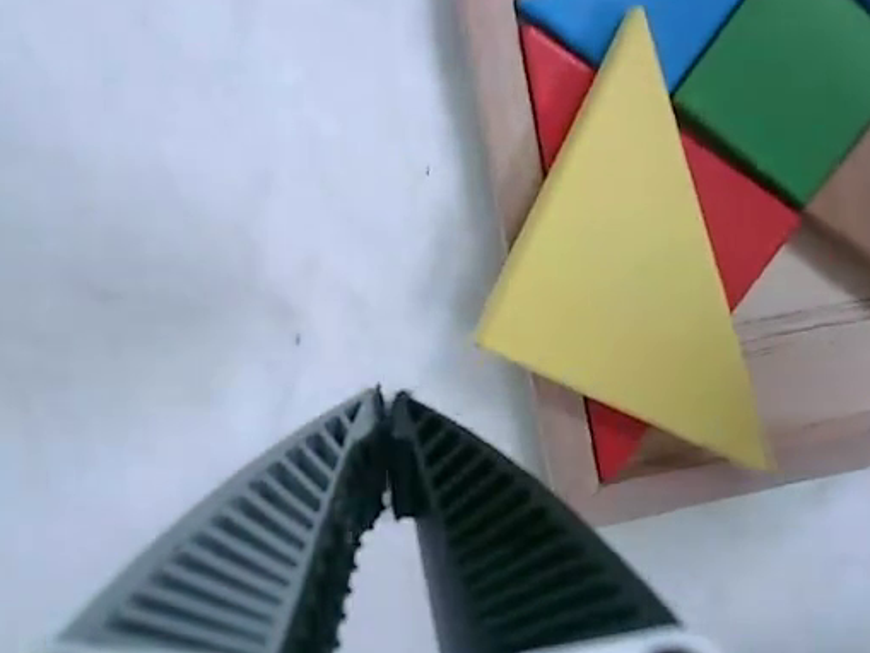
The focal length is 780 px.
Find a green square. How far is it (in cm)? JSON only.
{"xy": [797, 64], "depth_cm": 13.6}
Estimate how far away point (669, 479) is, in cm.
16.1
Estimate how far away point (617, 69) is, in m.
0.134
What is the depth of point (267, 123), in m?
0.142
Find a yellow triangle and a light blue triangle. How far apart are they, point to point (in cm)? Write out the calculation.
Yellow triangle: at (634, 262), depth ~ 14.2 cm
Light blue triangle: at (652, 4), depth ~ 13.4 cm
Difference across the image ~ 4.4 cm
Depth difference = 14.2 - 13.4 = 0.8 cm
Distance = sqrt(difference across the image**2 + depth difference**2) = sqrt(4.4**2 + 0.8**2) = 4.5 cm
